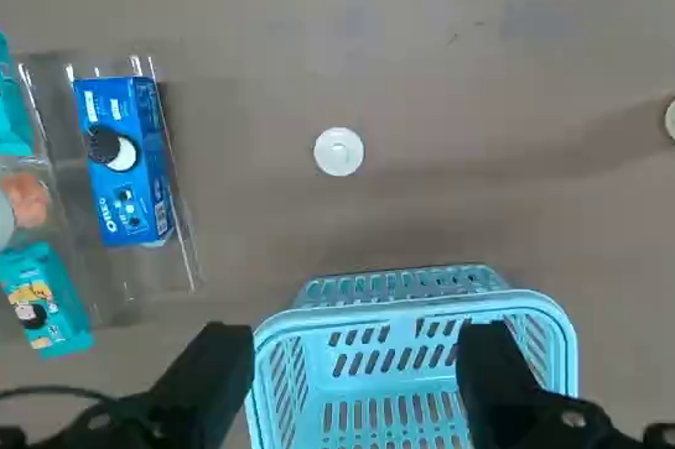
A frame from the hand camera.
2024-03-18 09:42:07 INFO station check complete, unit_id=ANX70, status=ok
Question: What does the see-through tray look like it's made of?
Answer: It seems to be made of clear plastic.

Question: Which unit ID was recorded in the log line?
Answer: ANX70

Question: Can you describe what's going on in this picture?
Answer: A dark two-fingered gripper is reaching over a light blue basket with slotted sides on a grey-brown surface. To the left, a clear plastic tray holds a blue box, with teal packages and a pinkish-orange item near it. Small round white discs sit elsewhere on the surface.

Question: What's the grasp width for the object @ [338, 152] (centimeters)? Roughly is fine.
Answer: 6 centimetres

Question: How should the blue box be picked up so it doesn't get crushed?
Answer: Grip its sides gently.

